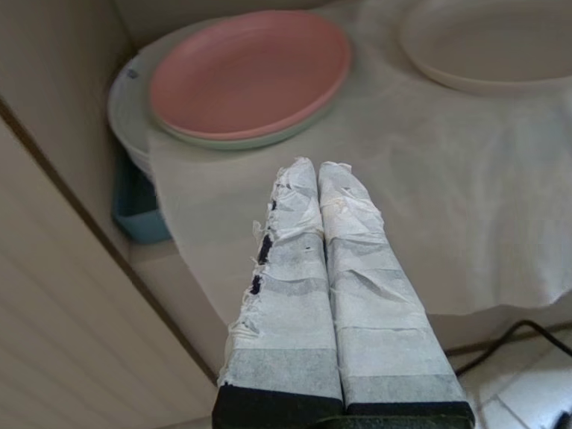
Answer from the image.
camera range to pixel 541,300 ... 52.8 centimetres
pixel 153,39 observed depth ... 64.9 centimetres
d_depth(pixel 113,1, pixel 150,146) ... 17.5 centimetres
